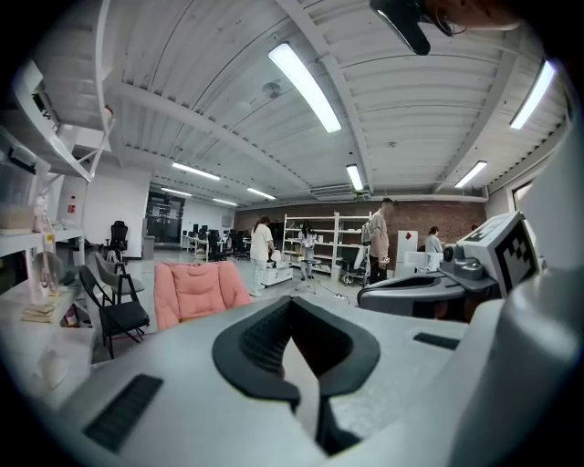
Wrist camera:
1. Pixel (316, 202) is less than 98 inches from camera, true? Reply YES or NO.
NO
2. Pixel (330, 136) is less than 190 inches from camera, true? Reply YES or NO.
YES
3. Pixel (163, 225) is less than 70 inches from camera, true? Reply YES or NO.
NO
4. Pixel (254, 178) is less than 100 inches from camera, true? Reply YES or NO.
NO
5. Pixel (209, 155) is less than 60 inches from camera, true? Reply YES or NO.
NO
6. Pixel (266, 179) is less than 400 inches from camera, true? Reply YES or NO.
YES
